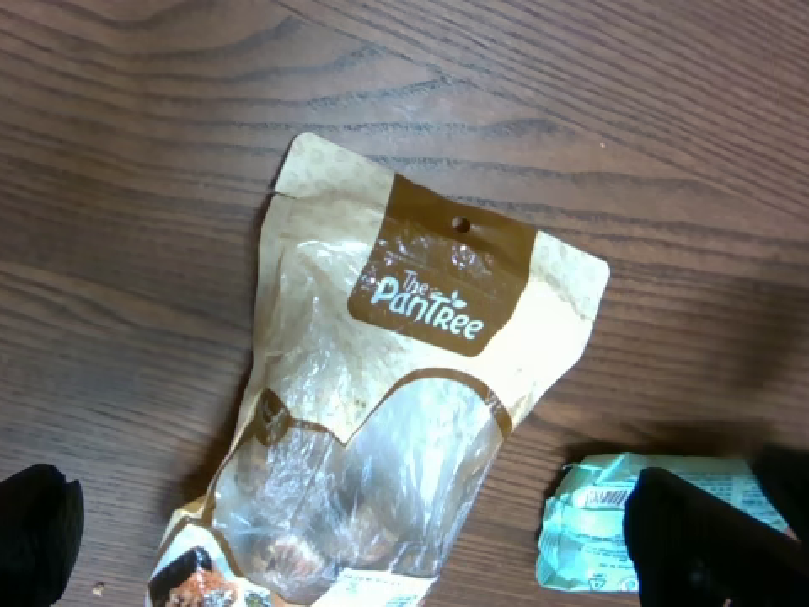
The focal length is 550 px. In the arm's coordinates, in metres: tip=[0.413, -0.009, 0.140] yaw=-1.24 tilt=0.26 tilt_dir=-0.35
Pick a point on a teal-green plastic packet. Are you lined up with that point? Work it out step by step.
Teal-green plastic packet: at (585, 564)
Where the gripper would land: (280, 316)
Gap right in the image ≈ 0.152 m
Gap up in the image ≈ -0.137 m
Image right, in the arm's axes = (cos(yaw), sin(yaw)) = (cos(-1.24), sin(-1.24)) = (0.325, -0.946)
Image up, in the arm's axes = (-sin(yaw), cos(yaw)) = (0.946, 0.325)
Move = gap right × image right + gap up × image up = 0.152 × (0.325, -0.946) + (-0.137) × (0.946, 0.325) = (-0.080, -0.188) m
Goal = tip + move = (0.413, -0.009) + (-0.080, -0.188) = (0.333, -0.197) m
Distance to move = √((-0.080)² + (-0.188)²) = 0.204 m
Lined up (within 0.02 m)? 0.204 ≥ 0.02, so no
